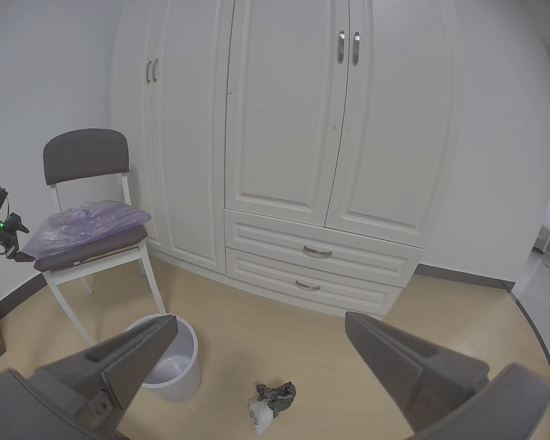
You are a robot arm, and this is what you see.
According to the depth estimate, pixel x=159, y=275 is 907 mm from the camera.
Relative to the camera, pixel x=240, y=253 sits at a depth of 806 mm.
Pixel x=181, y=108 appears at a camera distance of 620 mm.
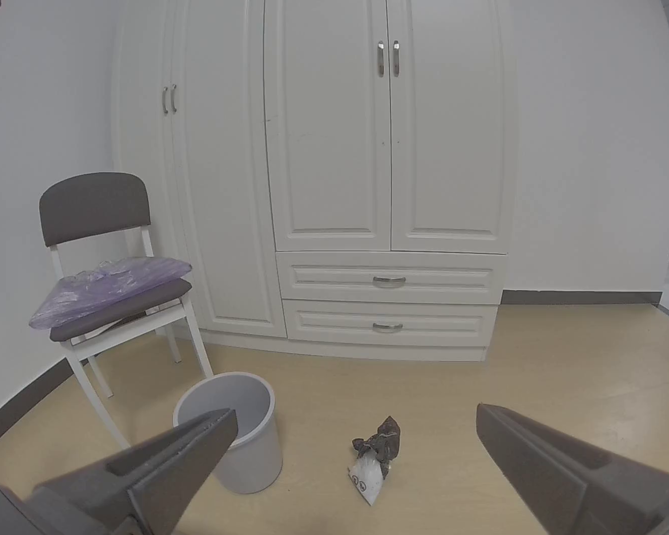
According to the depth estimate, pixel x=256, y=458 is 457 mm from the camera.
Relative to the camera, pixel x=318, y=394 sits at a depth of 831 mm.
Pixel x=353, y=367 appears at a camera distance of 961 mm.
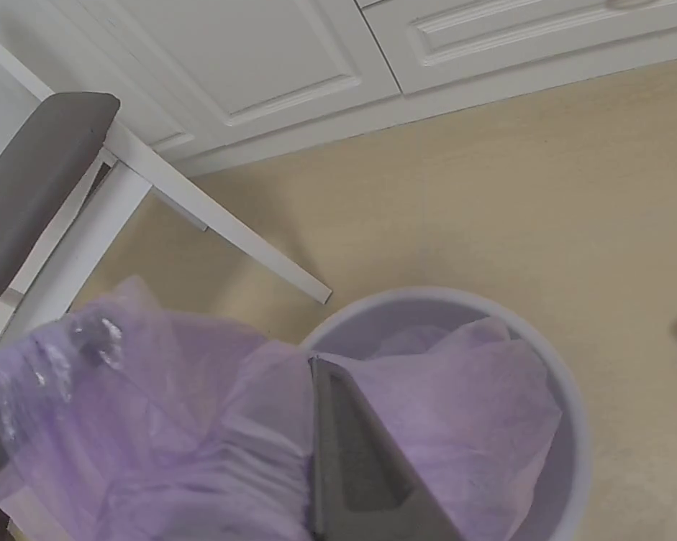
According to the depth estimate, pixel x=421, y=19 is 441 mm from the camera.
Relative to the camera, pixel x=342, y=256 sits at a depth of 620 mm.
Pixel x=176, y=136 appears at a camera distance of 744 mm.
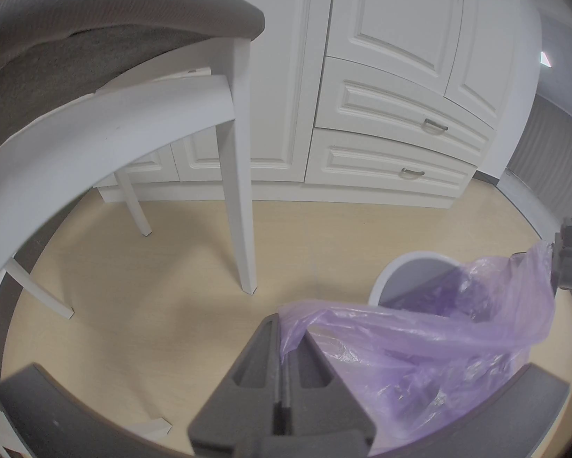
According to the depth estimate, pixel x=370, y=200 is 655 mm from the camera.
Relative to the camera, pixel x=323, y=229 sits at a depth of 552 mm.
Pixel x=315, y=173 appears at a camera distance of 551 mm.
